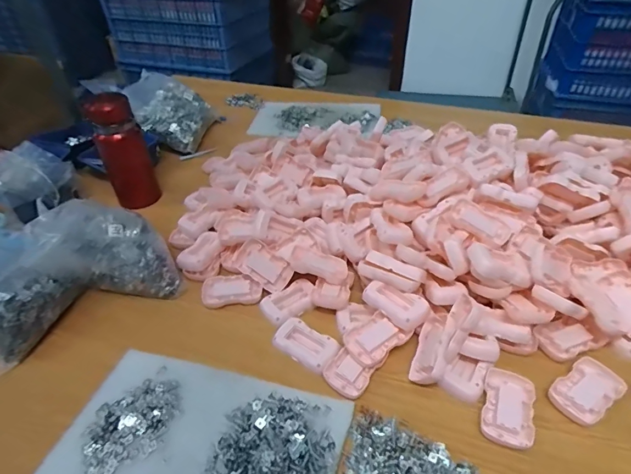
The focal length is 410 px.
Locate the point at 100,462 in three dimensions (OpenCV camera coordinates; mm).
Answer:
(-235, 246, 444)

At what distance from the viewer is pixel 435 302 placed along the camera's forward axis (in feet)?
1.841

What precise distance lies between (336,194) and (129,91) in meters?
0.806

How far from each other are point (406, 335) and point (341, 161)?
1.324 ft

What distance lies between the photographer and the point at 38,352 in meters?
0.560

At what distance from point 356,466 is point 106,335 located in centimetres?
38.4

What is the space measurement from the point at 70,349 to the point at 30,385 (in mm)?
60

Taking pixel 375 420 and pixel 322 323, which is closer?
pixel 375 420

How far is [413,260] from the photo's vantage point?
0.574 meters

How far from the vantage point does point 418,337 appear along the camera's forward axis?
54.6 centimetres

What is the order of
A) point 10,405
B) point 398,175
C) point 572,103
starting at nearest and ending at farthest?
1. point 10,405
2. point 398,175
3. point 572,103

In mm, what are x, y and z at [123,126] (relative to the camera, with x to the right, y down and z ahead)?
(-373, -215, 790)

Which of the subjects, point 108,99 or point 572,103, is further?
point 572,103

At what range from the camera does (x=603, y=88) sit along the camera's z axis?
7.227 ft

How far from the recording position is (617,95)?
2.213 meters

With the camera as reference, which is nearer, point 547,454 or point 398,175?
point 547,454

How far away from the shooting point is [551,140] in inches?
29.35

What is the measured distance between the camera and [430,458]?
43.2cm

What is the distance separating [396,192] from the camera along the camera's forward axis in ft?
2.253

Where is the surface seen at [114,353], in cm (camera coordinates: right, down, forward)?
(-28.1, 16.3, 56.7)

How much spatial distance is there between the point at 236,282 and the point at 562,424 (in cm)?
47.3

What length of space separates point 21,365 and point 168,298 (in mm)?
203

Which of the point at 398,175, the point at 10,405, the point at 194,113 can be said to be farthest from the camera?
the point at 194,113
